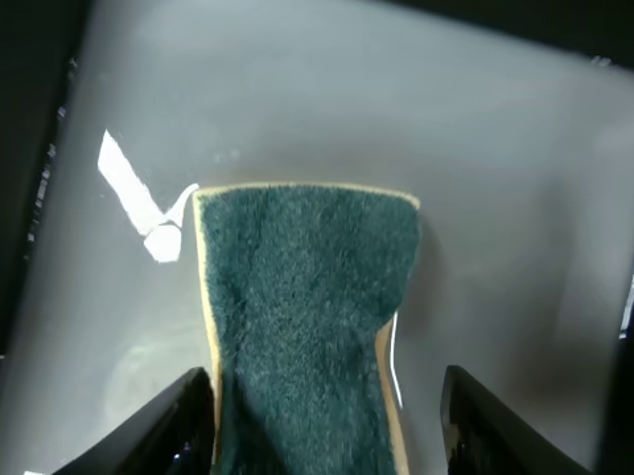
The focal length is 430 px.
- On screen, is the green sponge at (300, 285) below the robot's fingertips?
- no
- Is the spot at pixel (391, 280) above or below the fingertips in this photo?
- above
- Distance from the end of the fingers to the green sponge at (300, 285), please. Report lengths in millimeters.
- 25 mm
